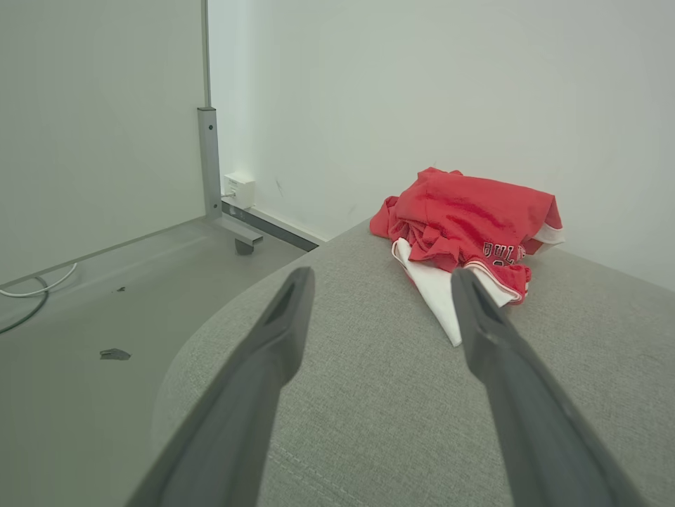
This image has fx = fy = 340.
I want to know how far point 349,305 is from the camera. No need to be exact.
34 centimeters
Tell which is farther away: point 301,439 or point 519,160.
point 519,160
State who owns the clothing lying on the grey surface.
Can't tell from the photo
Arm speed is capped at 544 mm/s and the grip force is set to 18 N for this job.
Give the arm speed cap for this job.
The arm speed is capped at 544 mm/s.
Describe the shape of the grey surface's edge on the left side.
Curved and rounded
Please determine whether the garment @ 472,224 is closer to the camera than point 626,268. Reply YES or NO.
YES
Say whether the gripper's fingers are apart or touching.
Apart
